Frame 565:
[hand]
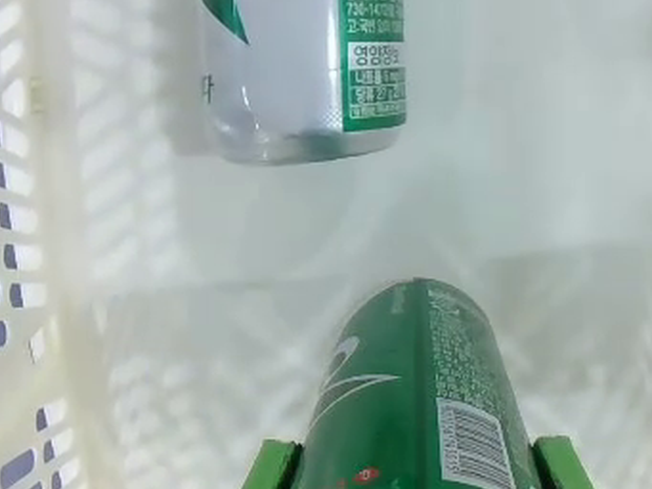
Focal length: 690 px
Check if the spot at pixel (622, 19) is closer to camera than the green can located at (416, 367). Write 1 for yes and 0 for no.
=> 0
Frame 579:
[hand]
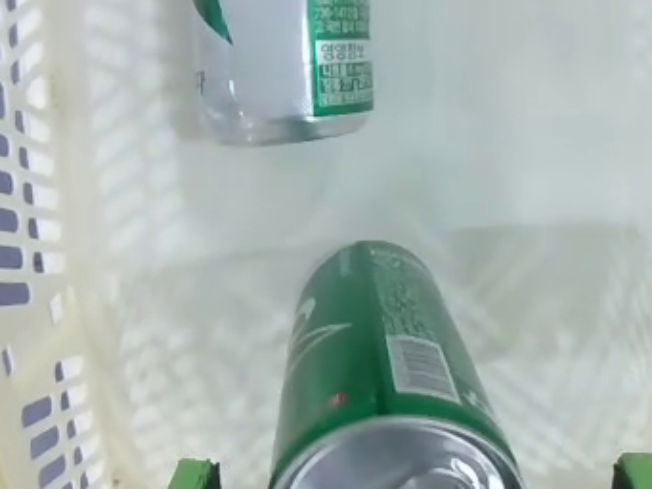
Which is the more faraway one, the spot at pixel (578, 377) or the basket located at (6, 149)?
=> The spot at pixel (578, 377)
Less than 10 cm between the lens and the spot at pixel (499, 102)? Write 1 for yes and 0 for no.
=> 0
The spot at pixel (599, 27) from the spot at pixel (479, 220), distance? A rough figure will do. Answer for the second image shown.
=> 8 cm
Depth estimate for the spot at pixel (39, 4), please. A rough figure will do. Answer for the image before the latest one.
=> 19 cm
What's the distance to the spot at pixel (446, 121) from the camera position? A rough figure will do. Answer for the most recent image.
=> 23 cm
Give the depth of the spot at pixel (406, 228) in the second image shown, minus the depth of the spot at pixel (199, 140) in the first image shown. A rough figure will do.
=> 4 cm
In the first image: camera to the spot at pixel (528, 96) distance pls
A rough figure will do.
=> 20 cm
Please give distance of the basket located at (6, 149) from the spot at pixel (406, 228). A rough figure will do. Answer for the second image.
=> 14 cm
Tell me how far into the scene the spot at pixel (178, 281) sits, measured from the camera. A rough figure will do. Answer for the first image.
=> 22 cm
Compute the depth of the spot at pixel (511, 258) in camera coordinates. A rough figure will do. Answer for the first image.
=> 22 cm
